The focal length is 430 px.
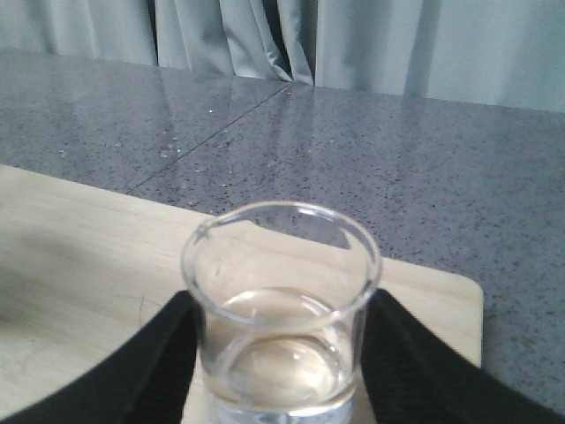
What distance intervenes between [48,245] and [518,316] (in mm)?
219

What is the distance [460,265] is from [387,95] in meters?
0.304

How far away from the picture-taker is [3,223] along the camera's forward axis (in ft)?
0.731

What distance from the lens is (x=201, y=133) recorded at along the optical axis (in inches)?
14.98

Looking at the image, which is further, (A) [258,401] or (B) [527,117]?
(B) [527,117]

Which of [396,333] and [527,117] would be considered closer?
[396,333]

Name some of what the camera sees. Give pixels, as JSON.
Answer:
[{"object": "glass beaker", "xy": [281, 309]}]

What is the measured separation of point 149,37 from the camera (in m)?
0.591

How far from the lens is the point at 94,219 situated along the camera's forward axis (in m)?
0.227

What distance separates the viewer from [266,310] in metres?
0.135

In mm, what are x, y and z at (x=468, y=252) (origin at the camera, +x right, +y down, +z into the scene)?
(98, 27, 234)

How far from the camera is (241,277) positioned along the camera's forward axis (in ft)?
0.430

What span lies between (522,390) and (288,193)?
0.173m

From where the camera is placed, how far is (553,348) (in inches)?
6.98

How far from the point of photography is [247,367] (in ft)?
0.367

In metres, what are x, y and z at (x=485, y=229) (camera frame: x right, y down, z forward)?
(0.117, 0.016, 0.254)

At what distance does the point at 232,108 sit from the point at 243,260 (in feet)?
1.110

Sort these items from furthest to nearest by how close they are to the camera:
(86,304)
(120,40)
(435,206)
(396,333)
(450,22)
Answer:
(120,40) → (450,22) → (435,206) → (86,304) → (396,333)
